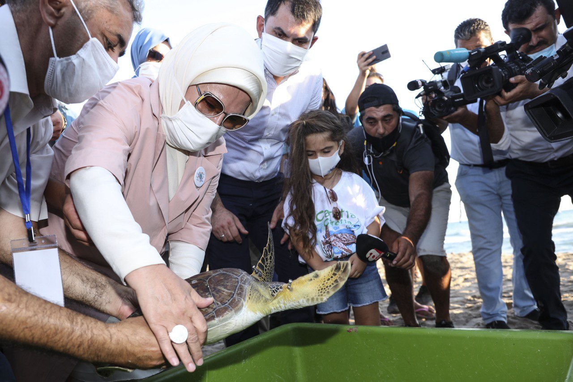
- how wide is the id badge card, more than 0.15 feet?
= Yes
- Work out how far the white face mask at (190,128) is from the camera's viewpoint. Answer in feet. Leave out the unit.
= 5.7
- What's the depth of the blue lanyard in this frame? Answer in feet. Leave out the unit.
= 4.8
- Work out how long the id badge card is. Answer in feet. Leave out the unit.
= 0.5
